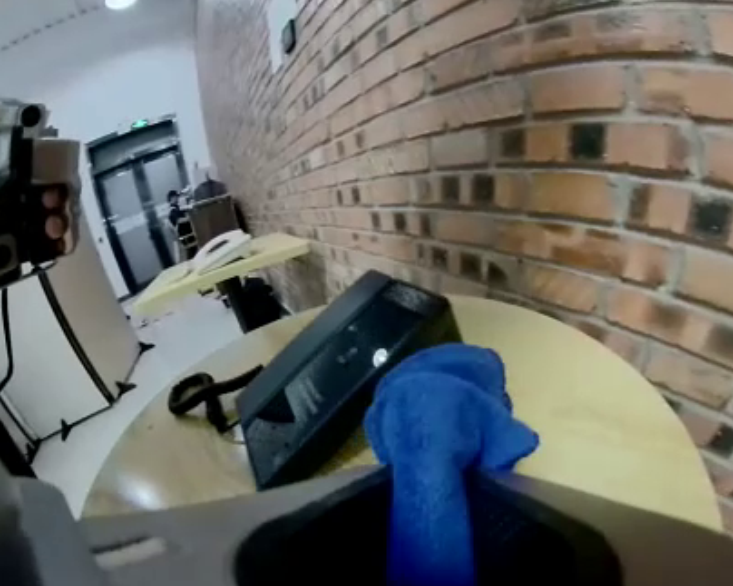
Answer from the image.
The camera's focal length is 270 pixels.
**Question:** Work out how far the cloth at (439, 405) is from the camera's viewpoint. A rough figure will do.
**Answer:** 10 centimeters

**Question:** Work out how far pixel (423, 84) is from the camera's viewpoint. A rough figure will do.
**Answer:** 40 centimeters

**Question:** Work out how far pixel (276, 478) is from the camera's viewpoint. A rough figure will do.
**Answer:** 16 centimeters

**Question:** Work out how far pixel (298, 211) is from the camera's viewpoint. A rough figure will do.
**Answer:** 117 centimeters

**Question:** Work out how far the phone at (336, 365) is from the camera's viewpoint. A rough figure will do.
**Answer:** 21 centimeters

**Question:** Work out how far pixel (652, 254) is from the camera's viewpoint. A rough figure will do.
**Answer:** 19 centimeters

